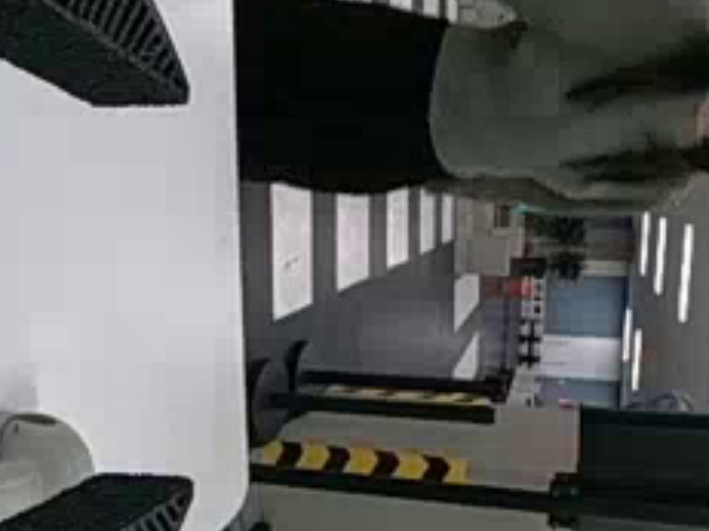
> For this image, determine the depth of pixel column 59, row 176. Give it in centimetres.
51 centimetres.
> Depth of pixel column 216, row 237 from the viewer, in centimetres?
73 centimetres.
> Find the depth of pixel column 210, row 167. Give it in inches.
Its depth is about 28 inches.
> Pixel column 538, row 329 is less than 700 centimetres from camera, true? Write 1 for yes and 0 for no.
0
